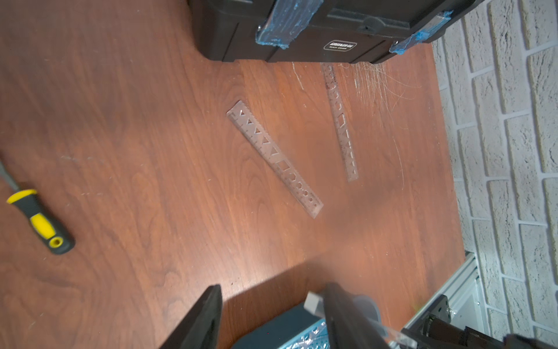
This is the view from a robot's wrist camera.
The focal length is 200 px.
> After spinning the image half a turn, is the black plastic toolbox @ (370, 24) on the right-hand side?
no
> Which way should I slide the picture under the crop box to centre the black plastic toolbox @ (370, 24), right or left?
left
